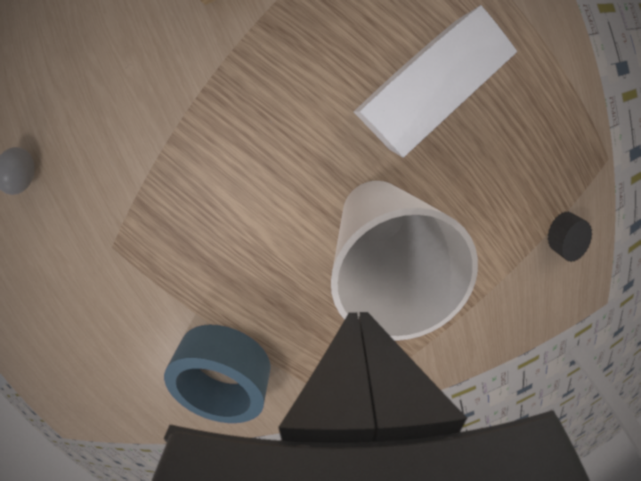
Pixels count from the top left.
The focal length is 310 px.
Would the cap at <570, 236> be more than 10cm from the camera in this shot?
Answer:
Yes.
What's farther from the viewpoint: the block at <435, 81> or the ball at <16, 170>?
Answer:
ball
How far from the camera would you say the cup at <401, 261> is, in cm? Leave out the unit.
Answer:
20.8
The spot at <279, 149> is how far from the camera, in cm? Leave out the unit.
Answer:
21.6
